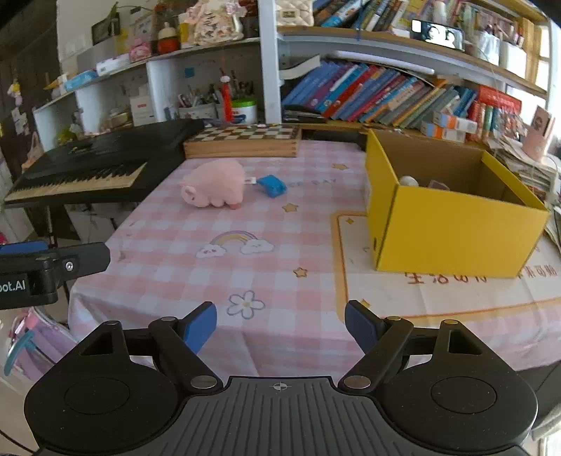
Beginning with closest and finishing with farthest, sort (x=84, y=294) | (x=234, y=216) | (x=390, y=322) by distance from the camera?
(x=390, y=322)
(x=84, y=294)
(x=234, y=216)

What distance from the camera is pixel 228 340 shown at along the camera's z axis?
25.2 centimetres

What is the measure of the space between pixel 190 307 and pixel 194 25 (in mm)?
692

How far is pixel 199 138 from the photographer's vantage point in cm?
59.5

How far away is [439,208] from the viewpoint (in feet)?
0.741

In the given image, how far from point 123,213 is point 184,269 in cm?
92.6

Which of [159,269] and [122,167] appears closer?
[159,269]

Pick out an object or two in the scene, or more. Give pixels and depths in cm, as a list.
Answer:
- box (452,228): 23.7 cm
- pig (214,188): 38.2 cm

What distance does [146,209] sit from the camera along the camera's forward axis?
426 mm

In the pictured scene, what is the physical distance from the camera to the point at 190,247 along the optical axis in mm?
341

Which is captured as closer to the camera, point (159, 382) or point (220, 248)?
point (159, 382)

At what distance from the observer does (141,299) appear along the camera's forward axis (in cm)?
27.1

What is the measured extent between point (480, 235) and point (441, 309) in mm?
96

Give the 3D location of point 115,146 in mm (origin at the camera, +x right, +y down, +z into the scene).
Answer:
(-497, -287, 631)

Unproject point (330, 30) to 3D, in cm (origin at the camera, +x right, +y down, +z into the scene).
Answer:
(12.1, -52.9, 48.7)

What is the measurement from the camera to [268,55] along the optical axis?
0.537 m

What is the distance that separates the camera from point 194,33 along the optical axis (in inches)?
19.51

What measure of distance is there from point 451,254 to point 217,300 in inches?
10.71
